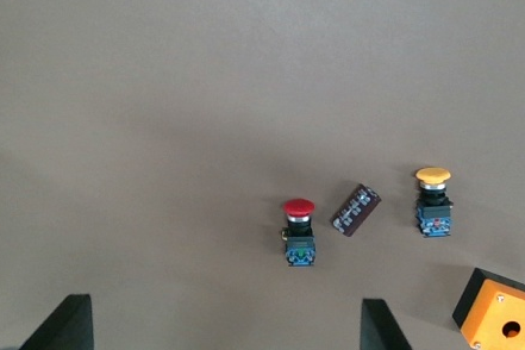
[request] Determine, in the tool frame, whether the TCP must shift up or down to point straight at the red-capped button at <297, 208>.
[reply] down
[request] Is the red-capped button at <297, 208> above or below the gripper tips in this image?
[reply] above
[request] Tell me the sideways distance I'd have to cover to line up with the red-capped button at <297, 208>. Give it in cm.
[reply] right by 5.7 centimeters
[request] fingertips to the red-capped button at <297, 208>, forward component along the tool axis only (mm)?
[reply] 384 millimeters
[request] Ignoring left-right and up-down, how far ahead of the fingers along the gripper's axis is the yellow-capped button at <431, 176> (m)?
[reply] 0.373 meters
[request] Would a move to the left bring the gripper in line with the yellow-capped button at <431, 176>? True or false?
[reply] false
